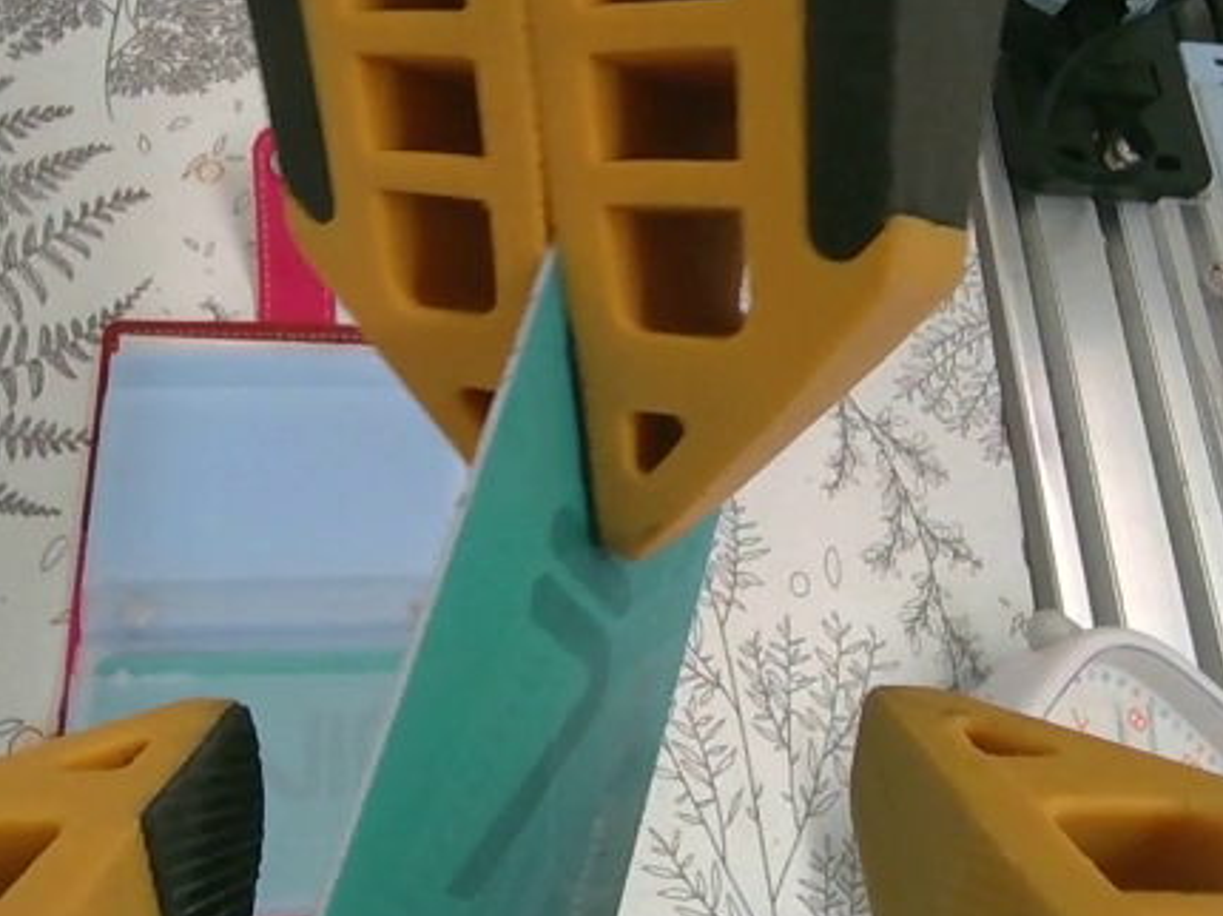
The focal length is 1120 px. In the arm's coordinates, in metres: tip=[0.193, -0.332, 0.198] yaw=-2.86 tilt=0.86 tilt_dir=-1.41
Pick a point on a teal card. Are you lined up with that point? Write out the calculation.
Teal card: at (476, 894)
Spot straight below the gripper: (554, 750)
Error right in the picture ≈ -0.007 m
Error up in the picture ≈ -0.010 m
Picture right, in the arm's axes = (cos(yaw), sin(yaw)) = (cos(-2.86), sin(-2.86)) = (-0.961, -0.278)
Picture up, in the arm's axes = (-sin(yaw), cos(yaw)) = (0.278, -0.961)
Move = error right × picture right + error up × picture up = -0.007 × (-0.961, -0.278) + (-0.010) × (0.278, -0.961) = (0.004, 0.012) m
New position = tip + move = (0.193, -0.332) + (0.004, 0.012) = (0.197, -0.320) m
Distance to move = √(0.004² + 0.012²) = 0.013 m
Lined up (within 0.02 m)? 0.013 < 0.02, so yes
